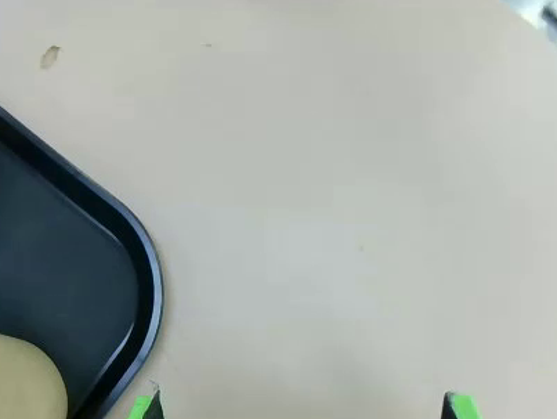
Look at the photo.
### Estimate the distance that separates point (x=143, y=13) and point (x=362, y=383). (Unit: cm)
Around 25.3 centimetres, point to point.

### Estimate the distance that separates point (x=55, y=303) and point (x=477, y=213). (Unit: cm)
Around 23.8 centimetres, point to point.

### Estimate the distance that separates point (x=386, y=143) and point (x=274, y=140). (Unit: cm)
Around 6.4 centimetres, point to point.

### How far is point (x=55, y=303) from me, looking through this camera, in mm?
It's about 238 millimetres away.

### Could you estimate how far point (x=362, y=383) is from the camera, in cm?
The camera is 24.6 centimetres from point (x=362, y=383).

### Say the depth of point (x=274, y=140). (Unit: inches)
It's 10.9 inches away.

